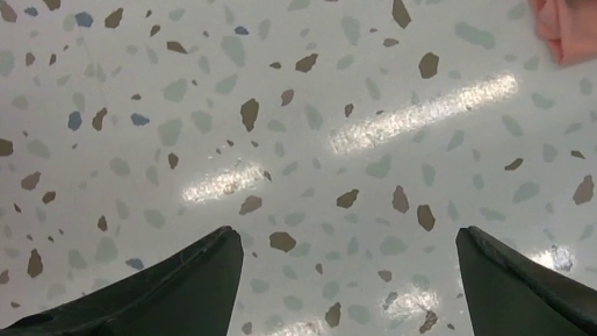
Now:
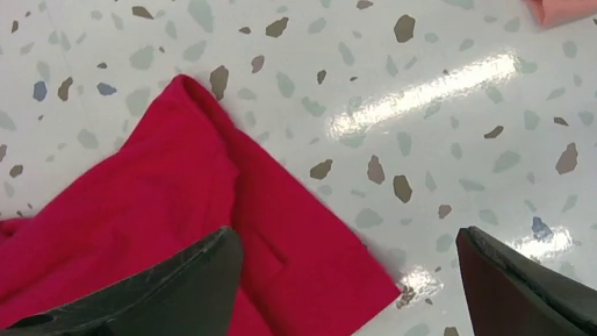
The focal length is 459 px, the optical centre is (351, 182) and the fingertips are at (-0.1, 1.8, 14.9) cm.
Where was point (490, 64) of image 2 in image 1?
[510, 100]
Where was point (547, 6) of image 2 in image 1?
[565, 47]
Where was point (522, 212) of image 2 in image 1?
[540, 240]
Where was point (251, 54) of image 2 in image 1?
[281, 87]
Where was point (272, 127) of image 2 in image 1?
[300, 157]
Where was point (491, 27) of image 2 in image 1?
[512, 65]
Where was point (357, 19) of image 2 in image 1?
[383, 56]
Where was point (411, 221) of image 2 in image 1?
[434, 248]
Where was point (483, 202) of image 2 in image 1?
[504, 231]
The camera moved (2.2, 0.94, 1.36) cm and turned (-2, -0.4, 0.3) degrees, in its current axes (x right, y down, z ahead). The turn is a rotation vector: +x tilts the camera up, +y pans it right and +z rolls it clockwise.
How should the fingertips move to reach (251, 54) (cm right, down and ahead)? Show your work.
Match in image 1: (281, 87)
Lens distortion: small
Corrected for the turn = (281, 87) rotated by (2, 0.4, -0.3) degrees = (283, 71)
Disparity in x = 283 - 251 = 32 px
Pixels from centre = 283 - 351 = -68 px
Depth = (focal length × move right - pixels from centre × move ahead) / disparity = (459 × 2.2 - (-68) × 1.36) / 32 = (1009.8 - (-92.48)) / 32 = 1102.28 / 32 = 34.4 cm
Right of the camera ≈ -7.6 cm
Down from the camera ≈ -9.7 cm
From the fingertips = (right, down, depth) - fingertips = (-7.6, -9.7, 34.4) - (-0.1, 1.8, 14.9) = (-7.5, -11.5, 19.5) cm
Between the fingers? no
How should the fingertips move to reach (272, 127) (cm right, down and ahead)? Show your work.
Match in image 1: (300, 157)
Lens distortion: small
Corrected for the turn = (300, 157) rotated by (2, 0.4, -0.3) degrees = (303, 141)
Disparity in x = 303 - 272 = 31 px
Pixels from centre = 303 - 351 = -48 px
Depth = (focal length × move right - pixels from centre × move ahead) / disparity = (459 × 2.2 - (-48) × 1.36) / 31 = (1009.8 - (-65.28)) / 31 = 1075.08 / 31 = 34.7 cm
Right of the camera = (x - centre x) × depth / focal length = (272 - 351) × 34.7 / 459 = -6.0 cm
Down from the camera = (y - centre y) × depth / focal length = (127 - 182) × 34.7 / 459 = -4.2 cm
From the fingertips = (right, down, depth) - fingertips = (-6.0, -4.2, 34.7) - (-0.1, 1.8, 14.9) = (-5.9, -6.0, 19.8) cm
Between the fingers? no
